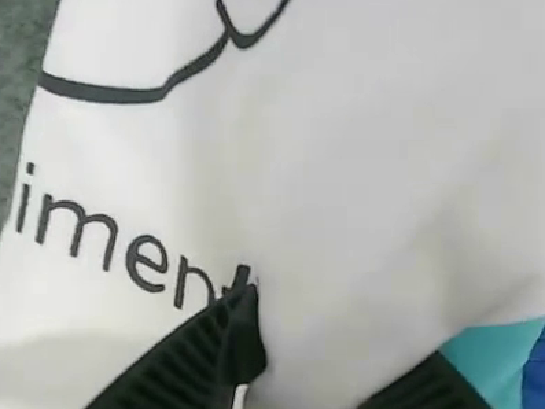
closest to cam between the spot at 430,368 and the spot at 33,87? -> spot at 430,368
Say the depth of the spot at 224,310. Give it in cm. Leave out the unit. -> 12.0
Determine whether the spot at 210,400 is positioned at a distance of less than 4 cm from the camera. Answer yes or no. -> No
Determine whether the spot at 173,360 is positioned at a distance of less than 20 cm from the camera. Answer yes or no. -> Yes
